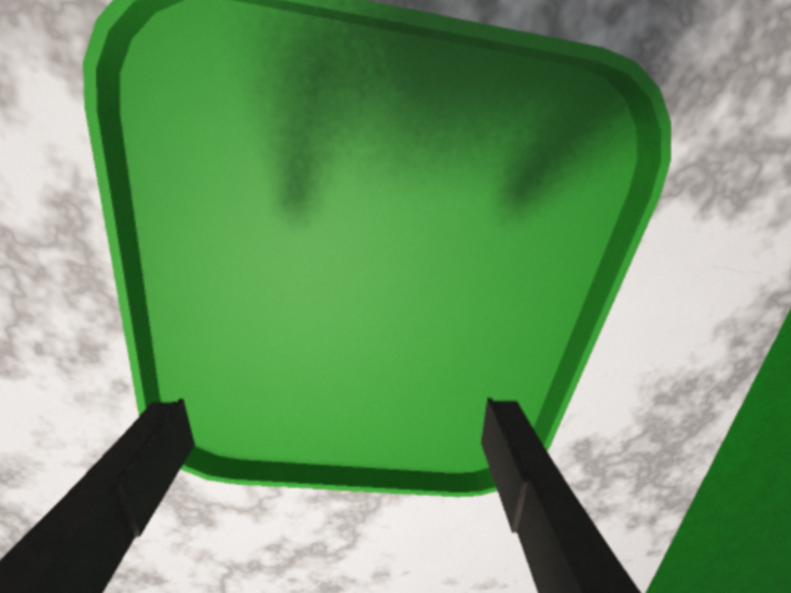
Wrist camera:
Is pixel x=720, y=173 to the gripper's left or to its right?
Right.

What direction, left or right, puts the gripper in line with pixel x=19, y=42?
Left.

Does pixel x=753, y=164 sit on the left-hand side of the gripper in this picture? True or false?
False.

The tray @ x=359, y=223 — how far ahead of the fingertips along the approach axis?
Roughly 120 millimetres.

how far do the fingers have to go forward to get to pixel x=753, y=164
Roughly 129 millimetres.

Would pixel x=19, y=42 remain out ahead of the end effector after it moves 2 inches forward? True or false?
True.

